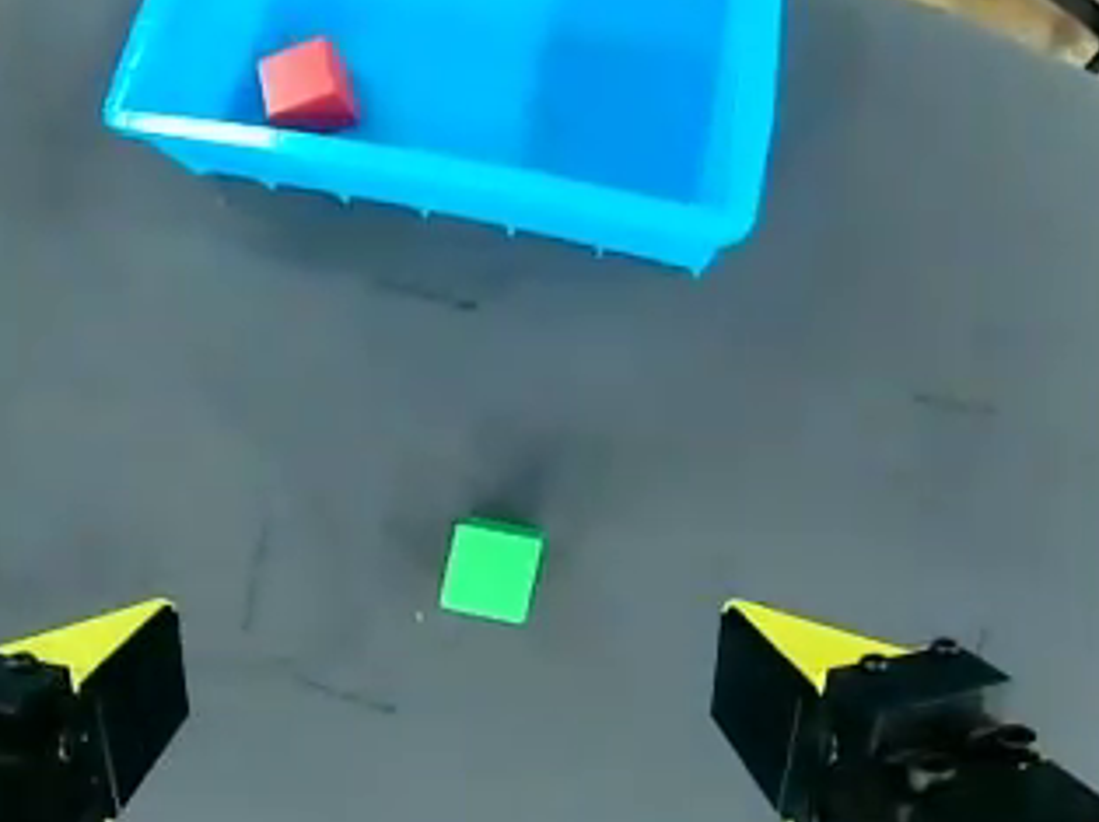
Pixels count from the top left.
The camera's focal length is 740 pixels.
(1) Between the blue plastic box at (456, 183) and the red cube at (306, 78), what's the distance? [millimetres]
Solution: approximately 97 millimetres
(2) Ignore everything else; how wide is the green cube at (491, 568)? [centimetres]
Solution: approximately 3.1 centimetres
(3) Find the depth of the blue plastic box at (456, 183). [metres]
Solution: approximately 0.213 metres
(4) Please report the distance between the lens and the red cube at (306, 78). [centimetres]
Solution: approximately 26.5 centimetres
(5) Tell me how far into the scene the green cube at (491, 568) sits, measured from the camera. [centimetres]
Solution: approximately 23.7 centimetres
